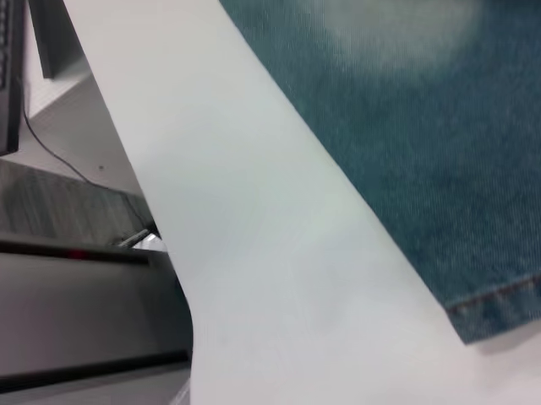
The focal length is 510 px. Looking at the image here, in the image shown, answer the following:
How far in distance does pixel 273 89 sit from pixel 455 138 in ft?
0.343

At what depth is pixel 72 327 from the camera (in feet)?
1.793

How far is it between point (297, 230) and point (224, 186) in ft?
0.179

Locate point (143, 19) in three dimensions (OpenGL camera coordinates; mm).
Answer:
(-89, 124, -347)

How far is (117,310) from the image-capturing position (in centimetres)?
61.9

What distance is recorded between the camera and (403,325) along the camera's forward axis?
234 millimetres

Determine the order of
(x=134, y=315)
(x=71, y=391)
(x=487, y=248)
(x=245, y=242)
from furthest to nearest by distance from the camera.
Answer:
(x=134, y=315) → (x=71, y=391) → (x=245, y=242) → (x=487, y=248)

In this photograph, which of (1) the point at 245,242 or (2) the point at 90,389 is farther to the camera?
(2) the point at 90,389

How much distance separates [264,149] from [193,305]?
96 mm

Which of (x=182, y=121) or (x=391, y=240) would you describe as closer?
(x=391, y=240)

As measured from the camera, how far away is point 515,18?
233mm

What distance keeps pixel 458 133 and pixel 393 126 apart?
31 millimetres

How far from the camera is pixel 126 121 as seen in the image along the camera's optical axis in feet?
1.108

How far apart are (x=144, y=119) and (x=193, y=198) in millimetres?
69

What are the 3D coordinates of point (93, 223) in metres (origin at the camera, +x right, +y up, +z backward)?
(-0.504, -0.054, -1.421)

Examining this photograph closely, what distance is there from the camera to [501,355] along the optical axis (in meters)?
0.215

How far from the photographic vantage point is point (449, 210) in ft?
0.760

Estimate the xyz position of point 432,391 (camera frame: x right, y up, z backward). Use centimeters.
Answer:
(6.8, -8.2, -22.5)

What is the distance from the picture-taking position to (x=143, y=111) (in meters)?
0.332

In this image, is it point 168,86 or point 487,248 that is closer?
point 487,248

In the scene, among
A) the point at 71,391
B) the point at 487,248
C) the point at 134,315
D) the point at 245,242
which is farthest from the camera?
the point at 134,315

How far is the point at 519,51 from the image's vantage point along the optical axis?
0.230 m

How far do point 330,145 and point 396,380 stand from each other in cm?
11.8
